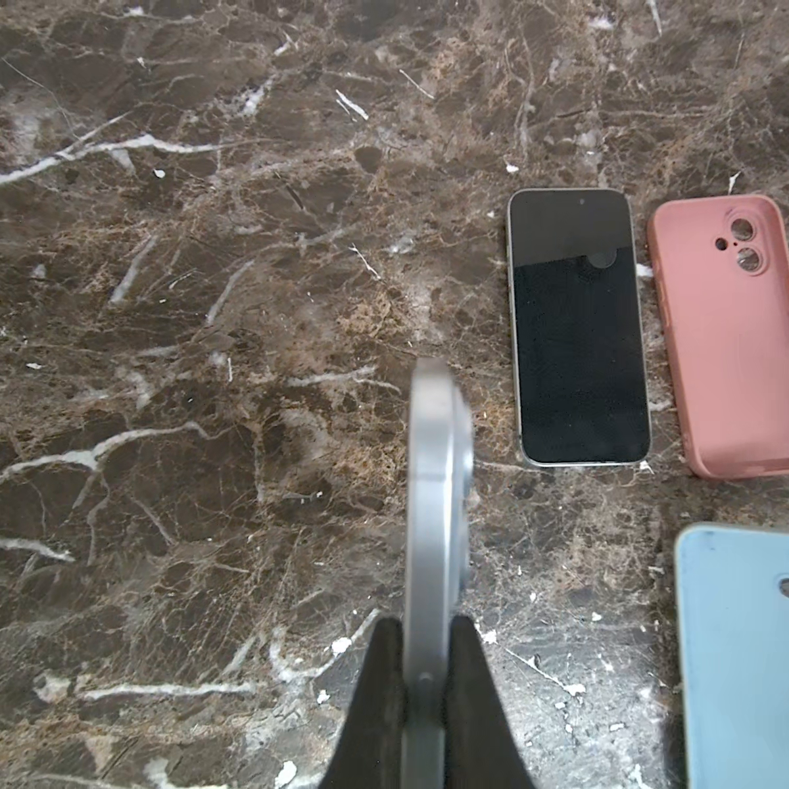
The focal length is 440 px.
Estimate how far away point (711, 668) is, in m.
0.214
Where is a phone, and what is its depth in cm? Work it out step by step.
Pixel: (573, 256)
Opposite edges: (565, 189), (587, 464)
Size in the image = √((587 − 565)² + (464 − 189)²) = 276 px
Physical size ≈ 14.6 cm
Depth = focal length × physical size ÷ size in the image = 440 × 14.6 ÷ 276 = 23.3 cm
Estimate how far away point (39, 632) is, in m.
0.215
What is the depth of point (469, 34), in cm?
28.0
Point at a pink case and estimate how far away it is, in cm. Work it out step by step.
Pixel: (748, 401)
Opposite edges: (713, 198), (760, 475)
Size in the image = √((760 − 713)² + (475 − 198)²) = 281 px
Physical size ≈ 15.1 cm
Depth = focal length × physical size ÷ size in the image = 440 × 15.1 ÷ 281 = 23.6 cm
